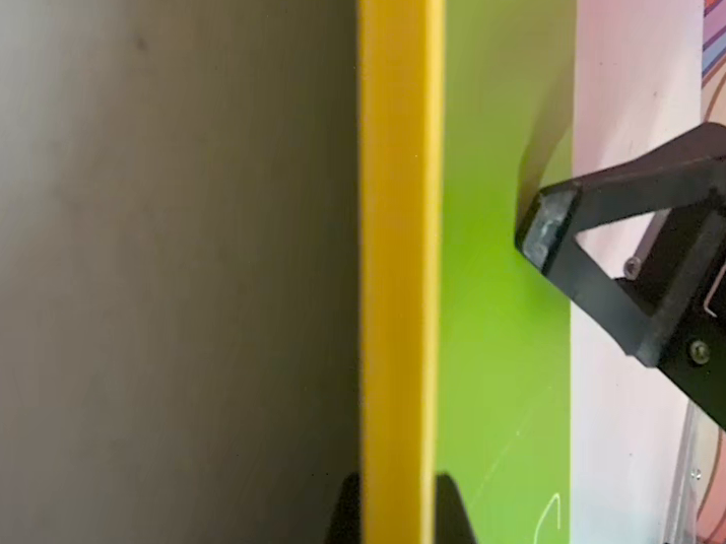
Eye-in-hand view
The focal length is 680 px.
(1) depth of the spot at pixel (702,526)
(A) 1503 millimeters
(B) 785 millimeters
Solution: B
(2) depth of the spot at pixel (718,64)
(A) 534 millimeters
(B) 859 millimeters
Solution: A
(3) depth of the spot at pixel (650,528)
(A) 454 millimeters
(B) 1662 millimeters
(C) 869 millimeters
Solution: A
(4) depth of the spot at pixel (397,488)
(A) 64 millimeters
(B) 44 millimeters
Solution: A
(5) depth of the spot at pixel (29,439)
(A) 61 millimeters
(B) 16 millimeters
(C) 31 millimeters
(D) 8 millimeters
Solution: A
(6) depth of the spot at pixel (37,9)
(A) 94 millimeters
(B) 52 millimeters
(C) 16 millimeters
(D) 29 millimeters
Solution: B
